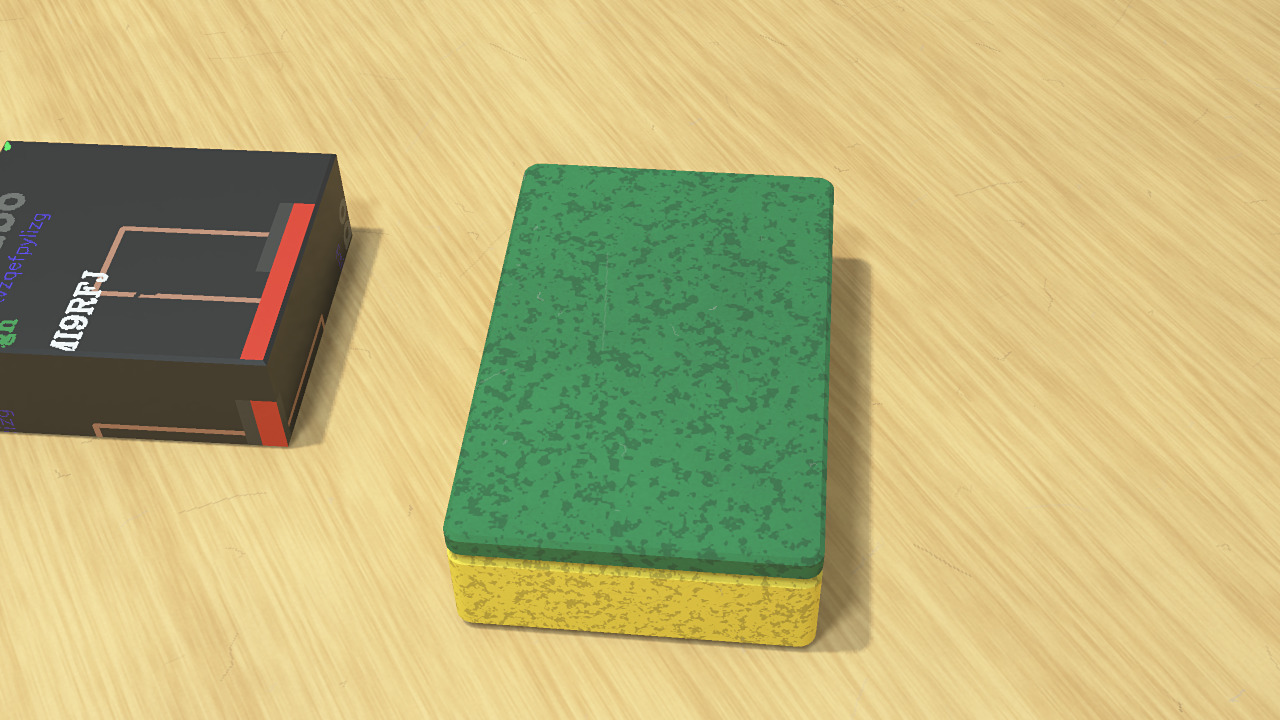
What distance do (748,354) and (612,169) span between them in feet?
0.213

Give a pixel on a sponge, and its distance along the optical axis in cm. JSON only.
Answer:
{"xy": [652, 409], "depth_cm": 31.6}

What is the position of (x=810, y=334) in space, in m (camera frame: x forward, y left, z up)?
(0.329, -0.035, 0.005)

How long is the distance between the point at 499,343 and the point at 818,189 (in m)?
0.083

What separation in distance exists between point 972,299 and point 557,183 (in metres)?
0.100

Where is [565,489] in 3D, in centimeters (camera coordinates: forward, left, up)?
(30.2, 1.4, -2.4)

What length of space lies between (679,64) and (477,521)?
0.609 feet

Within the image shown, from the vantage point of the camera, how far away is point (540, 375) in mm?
322

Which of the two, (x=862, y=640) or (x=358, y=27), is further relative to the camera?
(x=358, y=27)

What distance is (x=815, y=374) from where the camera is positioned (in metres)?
0.321

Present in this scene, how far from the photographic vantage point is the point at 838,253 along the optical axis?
1.273 feet

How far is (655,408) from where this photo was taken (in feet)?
1.036

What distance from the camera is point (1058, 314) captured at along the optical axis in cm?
37.2

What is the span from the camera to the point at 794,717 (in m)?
0.301

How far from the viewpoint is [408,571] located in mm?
325

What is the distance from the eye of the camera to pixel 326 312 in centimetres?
37.3

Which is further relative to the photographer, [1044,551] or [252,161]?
[252,161]

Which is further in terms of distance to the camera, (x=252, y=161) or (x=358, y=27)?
(x=358, y=27)
